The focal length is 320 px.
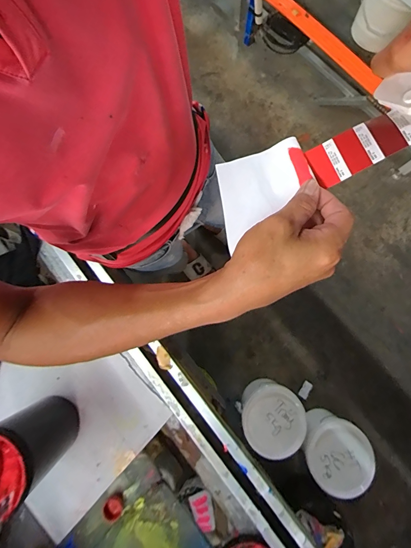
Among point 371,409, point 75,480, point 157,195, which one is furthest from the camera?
point 371,409

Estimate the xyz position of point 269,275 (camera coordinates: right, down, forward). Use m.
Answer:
(0.050, -0.001, 0.249)

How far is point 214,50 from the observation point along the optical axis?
4.688ft

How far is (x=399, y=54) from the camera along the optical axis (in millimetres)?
213

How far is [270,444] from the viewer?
3.548ft

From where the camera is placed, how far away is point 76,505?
55.4 cm

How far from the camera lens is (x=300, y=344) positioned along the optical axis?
1.290m

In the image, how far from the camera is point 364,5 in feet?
4.107

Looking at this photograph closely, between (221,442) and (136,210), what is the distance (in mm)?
385

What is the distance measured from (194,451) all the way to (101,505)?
0.156m

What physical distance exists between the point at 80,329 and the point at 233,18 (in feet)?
5.756

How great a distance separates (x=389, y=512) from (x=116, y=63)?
1564mm

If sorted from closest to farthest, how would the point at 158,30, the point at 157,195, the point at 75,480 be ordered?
the point at 158,30 < the point at 157,195 < the point at 75,480

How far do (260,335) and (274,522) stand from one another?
0.844m

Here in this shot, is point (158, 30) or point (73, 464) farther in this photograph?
point (73, 464)

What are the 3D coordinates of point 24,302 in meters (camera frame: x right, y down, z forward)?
(-0.174, 0.024, 0.319)

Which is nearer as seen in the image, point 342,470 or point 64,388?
point 64,388

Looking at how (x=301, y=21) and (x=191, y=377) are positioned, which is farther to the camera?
(x=301, y=21)

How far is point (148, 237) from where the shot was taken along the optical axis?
1.643 ft

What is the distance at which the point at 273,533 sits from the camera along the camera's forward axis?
0.526 meters

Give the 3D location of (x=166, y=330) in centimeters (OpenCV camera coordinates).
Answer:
(-3.4, 4.5, 28.8)

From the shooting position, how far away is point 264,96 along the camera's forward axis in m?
1.405

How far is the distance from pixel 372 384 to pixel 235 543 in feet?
3.142
